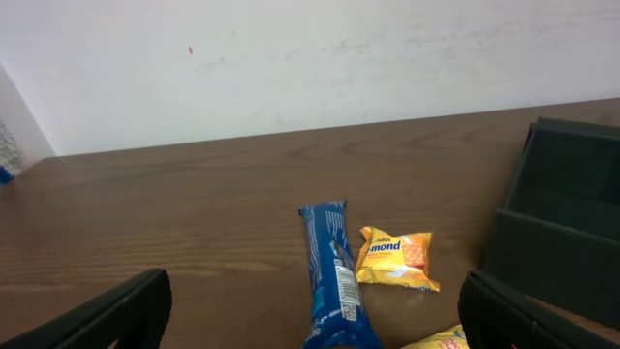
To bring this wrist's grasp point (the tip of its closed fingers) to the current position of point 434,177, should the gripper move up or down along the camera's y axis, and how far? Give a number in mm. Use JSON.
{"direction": "up", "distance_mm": 30}

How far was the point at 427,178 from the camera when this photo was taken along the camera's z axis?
0.425 metres

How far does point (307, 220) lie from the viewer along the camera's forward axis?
1.108 feet

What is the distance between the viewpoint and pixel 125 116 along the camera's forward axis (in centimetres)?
61.1

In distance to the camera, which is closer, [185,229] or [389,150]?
[185,229]

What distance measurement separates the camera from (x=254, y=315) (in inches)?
10.86

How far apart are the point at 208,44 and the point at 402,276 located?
485mm

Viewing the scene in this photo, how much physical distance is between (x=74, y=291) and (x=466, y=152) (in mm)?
525

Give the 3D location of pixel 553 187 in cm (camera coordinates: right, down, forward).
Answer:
(28.6, 1.4, 36.9)

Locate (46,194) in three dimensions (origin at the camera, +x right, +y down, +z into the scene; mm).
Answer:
(-434, 31, 506)

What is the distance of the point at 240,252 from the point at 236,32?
14.89 inches

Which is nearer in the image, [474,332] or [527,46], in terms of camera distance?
[474,332]

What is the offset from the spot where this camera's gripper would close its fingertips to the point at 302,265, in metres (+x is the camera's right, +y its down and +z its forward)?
(-0.009, 0.058, 0.225)

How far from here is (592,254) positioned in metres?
0.209

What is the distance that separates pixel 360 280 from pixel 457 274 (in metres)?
0.091

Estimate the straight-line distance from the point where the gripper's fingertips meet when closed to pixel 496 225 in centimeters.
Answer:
20.8

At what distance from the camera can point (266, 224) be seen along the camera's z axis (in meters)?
0.381

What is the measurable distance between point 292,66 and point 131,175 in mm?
334

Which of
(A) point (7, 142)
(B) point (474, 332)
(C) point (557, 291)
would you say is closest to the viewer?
(B) point (474, 332)

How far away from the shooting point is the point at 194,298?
11.77 inches

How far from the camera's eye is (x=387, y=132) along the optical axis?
0.563 metres

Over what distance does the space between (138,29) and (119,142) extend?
236mm

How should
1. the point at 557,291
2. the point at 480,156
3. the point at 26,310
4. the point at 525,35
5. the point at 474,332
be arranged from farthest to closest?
the point at 525,35 > the point at 480,156 > the point at 26,310 > the point at 557,291 > the point at 474,332

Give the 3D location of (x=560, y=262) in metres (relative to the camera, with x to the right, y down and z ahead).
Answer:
(0.180, 0.063, 0.226)

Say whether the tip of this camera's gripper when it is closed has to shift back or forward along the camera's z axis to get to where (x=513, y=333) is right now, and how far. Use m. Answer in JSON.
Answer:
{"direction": "back", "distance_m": 0.025}

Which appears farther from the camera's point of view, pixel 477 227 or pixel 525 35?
pixel 525 35

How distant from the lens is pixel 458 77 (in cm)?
56.6
